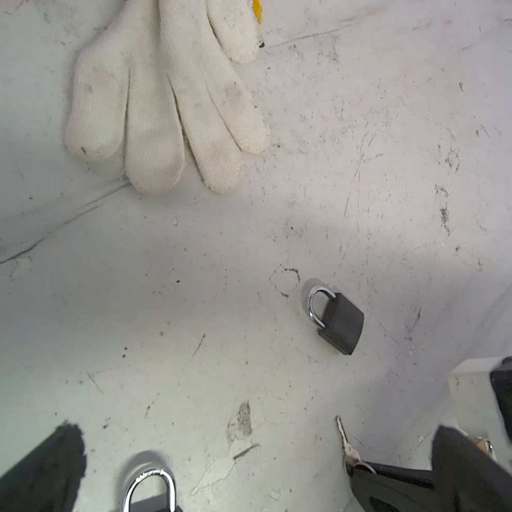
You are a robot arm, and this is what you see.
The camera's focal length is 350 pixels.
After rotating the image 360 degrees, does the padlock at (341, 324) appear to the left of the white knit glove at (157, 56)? No
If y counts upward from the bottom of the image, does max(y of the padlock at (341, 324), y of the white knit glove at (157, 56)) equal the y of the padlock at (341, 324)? No
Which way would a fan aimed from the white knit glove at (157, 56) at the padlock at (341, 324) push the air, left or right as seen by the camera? Right
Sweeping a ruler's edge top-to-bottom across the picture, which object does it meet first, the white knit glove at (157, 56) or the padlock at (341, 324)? The white knit glove
